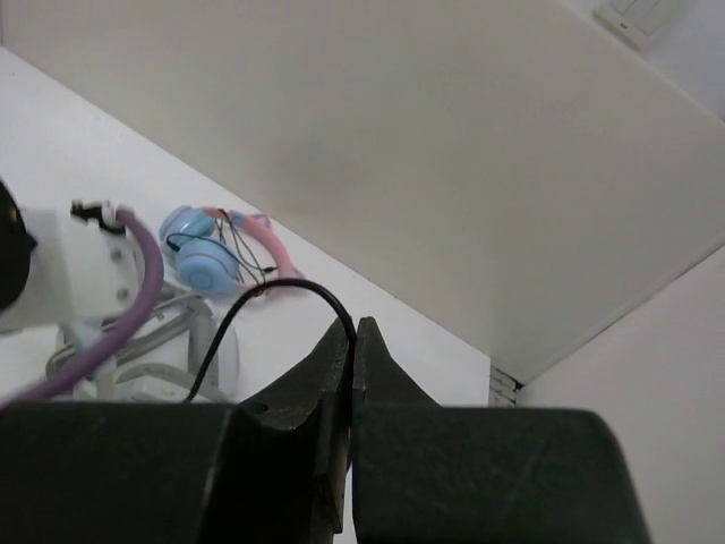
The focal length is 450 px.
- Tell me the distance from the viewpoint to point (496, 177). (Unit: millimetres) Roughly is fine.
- Depth: 689 mm.
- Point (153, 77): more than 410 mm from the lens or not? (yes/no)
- Yes
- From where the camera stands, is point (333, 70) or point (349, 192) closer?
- Point (333, 70) is closer.
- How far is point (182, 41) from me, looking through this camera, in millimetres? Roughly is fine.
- Maybe 700 mm.
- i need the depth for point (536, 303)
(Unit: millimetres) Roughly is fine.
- Its depth is about 803 mm.
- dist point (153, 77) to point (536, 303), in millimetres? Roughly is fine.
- That's roughly 776 mm.
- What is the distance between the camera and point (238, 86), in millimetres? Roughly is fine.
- I'd say 718 mm.
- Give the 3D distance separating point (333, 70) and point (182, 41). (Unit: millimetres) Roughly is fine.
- My estimate is 254 mm.
